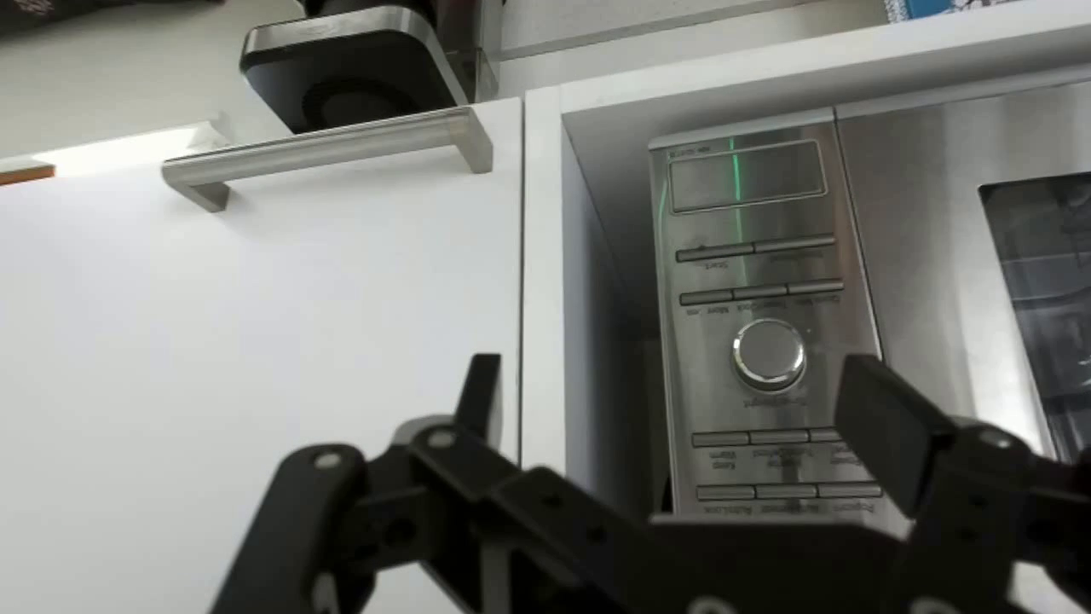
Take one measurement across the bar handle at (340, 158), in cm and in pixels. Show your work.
True span ≈ 17.5 cm
Edges: (168, 184), (488, 137)
Apparent span = √((488 - 168)² + (184 - 137)²) = 323 px
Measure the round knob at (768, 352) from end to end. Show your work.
True span ≈ 2.9 cm
Edges: (768, 319), (768, 390)
Apparent span = 390 - 319 = 71 px
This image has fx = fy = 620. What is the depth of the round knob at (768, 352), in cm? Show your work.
Distance = focal length × true span / apparent span = 620 × 2.9 / 71 = 25.3 cm
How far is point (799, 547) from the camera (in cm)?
9.1
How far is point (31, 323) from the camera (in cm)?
36.1
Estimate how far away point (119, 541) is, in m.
0.29
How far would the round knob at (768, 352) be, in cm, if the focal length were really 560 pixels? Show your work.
Distance = focal length × true span / apparent span = 560 × 2.9 / 71 = 22.9 cm
